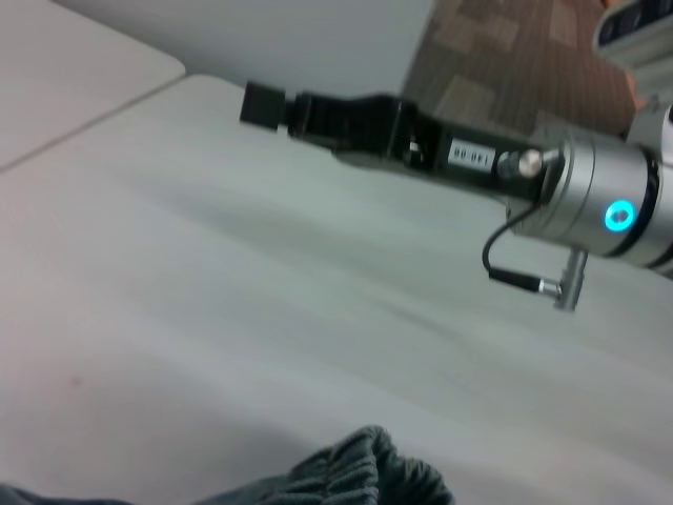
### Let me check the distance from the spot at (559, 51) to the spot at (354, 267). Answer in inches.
Roughly 164.8in.

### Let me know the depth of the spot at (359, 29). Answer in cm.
Roughly 62.1cm.

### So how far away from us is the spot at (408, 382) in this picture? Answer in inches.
Roughly 15.4in.

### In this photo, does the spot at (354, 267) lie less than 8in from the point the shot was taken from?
No.

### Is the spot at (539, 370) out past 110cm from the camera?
No.

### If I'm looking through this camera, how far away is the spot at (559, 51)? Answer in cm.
Roughly 416.0cm.

